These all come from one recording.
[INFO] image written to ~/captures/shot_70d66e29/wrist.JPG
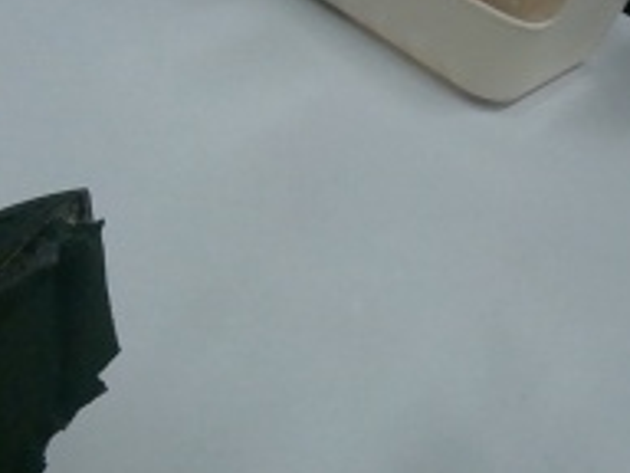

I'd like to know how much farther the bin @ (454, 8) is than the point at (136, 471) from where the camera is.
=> Around 0.143 meters
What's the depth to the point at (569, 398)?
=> Around 0.234 meters
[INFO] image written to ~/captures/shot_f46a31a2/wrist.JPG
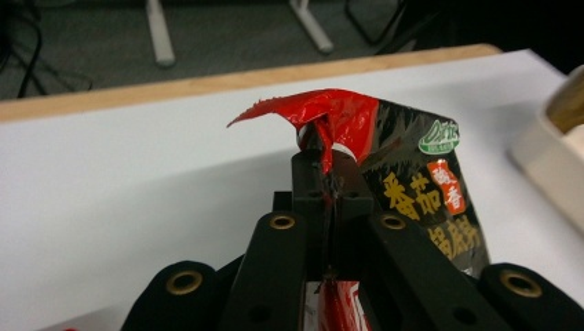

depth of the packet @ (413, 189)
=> Around 0.143 meters
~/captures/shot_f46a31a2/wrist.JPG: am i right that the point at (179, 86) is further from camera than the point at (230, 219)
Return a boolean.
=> True
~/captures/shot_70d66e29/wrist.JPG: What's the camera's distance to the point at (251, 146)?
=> Around 0.294 meters
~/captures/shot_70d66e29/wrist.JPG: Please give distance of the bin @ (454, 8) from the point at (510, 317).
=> Around 0.159 meters
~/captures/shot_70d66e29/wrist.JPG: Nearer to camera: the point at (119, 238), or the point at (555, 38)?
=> The point at (119, 238)
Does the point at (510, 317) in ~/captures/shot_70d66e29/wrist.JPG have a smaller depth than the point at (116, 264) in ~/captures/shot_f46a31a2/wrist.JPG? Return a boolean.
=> False
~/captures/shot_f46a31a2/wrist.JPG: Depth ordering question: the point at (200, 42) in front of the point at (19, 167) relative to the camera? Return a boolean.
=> False
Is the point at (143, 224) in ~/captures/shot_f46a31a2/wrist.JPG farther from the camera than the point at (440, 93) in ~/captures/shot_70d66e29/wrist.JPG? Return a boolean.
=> False
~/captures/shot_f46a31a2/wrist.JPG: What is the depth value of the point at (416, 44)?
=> Around 1.382 meters
